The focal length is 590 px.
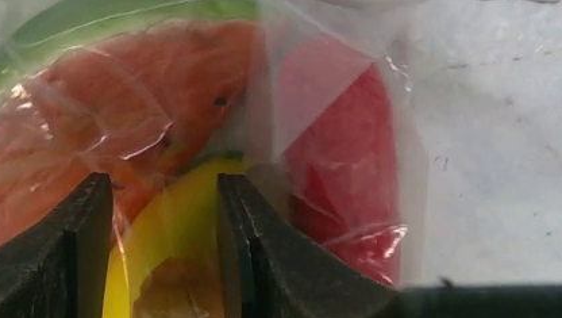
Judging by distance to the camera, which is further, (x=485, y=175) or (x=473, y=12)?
(x=485, y=175)

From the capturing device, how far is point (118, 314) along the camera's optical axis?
14.9 centimetres

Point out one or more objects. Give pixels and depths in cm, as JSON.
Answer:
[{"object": "banana", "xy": [176, 242], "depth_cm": 14.9}, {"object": "watermelon", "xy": [88, 121], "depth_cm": 14.7}]

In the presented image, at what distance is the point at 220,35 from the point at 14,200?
73 mm

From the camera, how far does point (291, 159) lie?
0.146m

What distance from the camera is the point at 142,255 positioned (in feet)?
0.493

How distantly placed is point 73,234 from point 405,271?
111 mm

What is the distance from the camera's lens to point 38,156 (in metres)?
0.150

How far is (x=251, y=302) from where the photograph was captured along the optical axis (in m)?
0.087

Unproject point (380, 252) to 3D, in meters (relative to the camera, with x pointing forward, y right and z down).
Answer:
(0.154, 0.024, 0.023)

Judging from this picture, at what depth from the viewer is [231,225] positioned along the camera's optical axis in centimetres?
11.7

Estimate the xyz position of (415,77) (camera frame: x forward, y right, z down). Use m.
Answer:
(0.147, 0.032, -0.020)

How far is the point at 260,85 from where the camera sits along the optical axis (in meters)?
0.144

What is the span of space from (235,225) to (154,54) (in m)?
0.053

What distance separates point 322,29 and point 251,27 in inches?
0.66

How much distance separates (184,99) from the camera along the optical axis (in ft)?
0.479
